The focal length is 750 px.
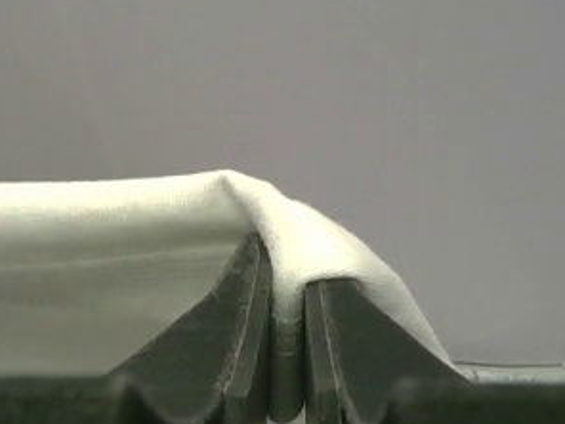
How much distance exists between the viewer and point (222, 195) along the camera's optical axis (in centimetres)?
14.8

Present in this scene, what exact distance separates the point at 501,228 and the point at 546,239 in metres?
0.049

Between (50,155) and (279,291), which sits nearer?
(279,291)

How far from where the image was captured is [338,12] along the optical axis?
71.0 centimetres

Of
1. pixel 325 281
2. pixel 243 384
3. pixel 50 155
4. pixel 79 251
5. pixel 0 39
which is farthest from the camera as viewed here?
pixel 50 155

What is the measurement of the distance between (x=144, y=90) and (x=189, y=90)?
5.6cm

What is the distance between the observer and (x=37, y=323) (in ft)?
0.629

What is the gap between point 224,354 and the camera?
0.286ft

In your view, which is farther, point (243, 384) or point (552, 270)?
point (552, 270)

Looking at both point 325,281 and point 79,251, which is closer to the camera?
point 325,281

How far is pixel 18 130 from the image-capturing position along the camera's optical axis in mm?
931

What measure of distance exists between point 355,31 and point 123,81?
0.279m

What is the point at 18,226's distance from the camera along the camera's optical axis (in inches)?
6.81

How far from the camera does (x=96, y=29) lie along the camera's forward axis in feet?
2.638

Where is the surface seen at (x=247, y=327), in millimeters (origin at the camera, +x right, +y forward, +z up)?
(-4, 96, -14)

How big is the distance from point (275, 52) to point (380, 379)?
702 millimetres

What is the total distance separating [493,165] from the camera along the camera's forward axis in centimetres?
76.1

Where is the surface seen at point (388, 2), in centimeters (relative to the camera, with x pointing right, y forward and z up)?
(9.9, 68.9, 19.6)

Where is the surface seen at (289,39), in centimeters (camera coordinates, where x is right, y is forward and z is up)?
(0.7, 74.4, 17.4)

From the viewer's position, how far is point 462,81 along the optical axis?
71.6cm

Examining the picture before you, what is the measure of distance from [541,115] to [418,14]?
0.507 feet

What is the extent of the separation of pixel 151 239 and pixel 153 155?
0.742 metres

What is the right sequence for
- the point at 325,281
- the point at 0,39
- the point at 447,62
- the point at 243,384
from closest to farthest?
the point at 243,384 < the point at 325,281 < the point at 447,62 < the point at 0,39
